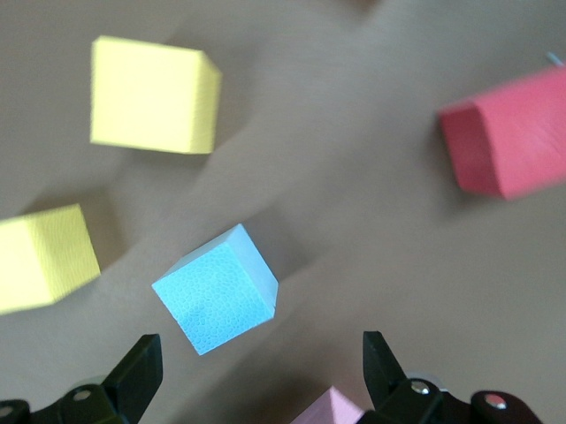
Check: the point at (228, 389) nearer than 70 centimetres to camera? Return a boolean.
True

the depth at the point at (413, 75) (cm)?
25.0 centimetres

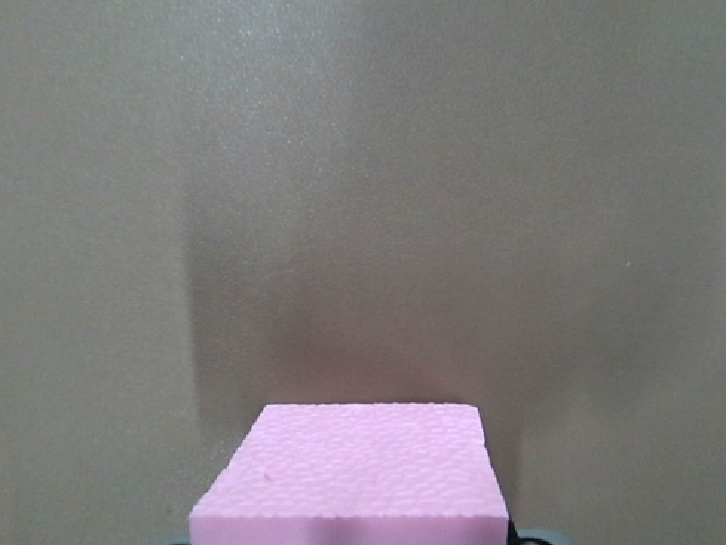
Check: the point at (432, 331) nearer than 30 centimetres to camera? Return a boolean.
True

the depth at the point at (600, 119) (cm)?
15.0 centimetres

